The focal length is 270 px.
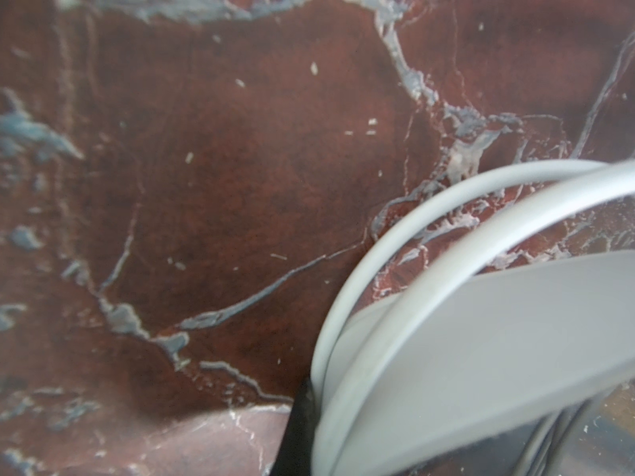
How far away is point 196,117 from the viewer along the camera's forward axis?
0.065 metres

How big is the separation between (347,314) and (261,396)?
0.132ft

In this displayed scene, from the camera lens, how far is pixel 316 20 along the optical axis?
2.68 inches

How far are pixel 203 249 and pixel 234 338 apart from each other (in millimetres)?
28

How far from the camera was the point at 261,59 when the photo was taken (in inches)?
2.61

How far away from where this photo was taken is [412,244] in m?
0.096

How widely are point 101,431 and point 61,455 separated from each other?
1.1 cm

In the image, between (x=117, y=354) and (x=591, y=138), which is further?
(x=591, y=138)

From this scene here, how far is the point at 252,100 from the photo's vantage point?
6.8 cm

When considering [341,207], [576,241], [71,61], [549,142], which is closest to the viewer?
[71,61]

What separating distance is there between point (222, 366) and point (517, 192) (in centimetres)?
12.6

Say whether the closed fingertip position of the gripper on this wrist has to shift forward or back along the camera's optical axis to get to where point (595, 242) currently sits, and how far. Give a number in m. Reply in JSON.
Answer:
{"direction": "forward", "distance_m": 0.040}

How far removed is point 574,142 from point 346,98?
0.346 ft

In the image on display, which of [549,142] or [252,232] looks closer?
[252,232]

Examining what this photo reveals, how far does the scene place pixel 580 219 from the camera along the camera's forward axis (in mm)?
125

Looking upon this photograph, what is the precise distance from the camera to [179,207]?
69mm

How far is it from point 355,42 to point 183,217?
0.064 metres

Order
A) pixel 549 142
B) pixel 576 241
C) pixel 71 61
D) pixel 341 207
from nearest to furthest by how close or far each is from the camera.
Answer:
pixel 71 61 → pixel 341 207 → pixel 549 142 → pixel 576 241

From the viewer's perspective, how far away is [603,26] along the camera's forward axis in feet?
0.325

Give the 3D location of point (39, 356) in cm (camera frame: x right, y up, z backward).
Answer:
(-7.0, -2.8, -6.7)

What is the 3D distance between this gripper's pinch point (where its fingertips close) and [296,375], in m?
0.009

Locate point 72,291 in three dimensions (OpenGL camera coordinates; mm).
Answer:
(-60, -12, -66)

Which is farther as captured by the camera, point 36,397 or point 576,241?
point 576,241

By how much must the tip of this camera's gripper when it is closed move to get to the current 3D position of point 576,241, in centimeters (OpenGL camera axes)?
(12.6, 4.9, -3.5)

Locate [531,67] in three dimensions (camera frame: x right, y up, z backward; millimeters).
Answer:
(76, 56, -93)

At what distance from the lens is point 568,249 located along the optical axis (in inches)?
5.05

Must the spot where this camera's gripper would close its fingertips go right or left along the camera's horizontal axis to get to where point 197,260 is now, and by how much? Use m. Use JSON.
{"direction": "left", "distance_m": 0.033}
